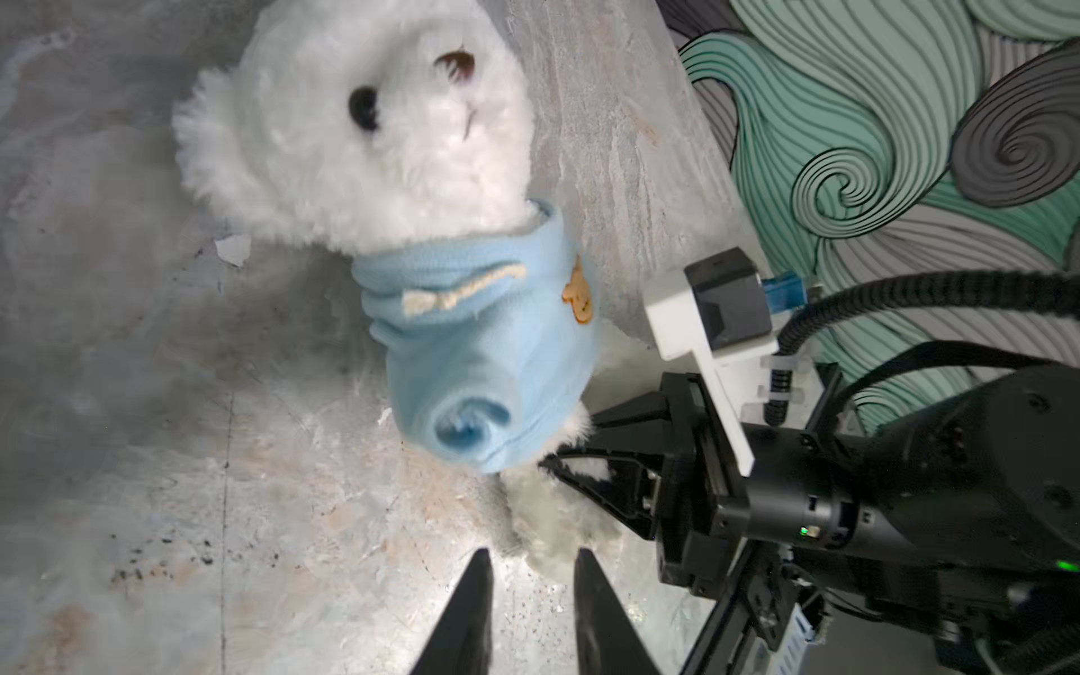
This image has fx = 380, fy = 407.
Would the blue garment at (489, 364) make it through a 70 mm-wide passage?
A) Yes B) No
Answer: B
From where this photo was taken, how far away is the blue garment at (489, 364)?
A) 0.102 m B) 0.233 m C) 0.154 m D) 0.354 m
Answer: C
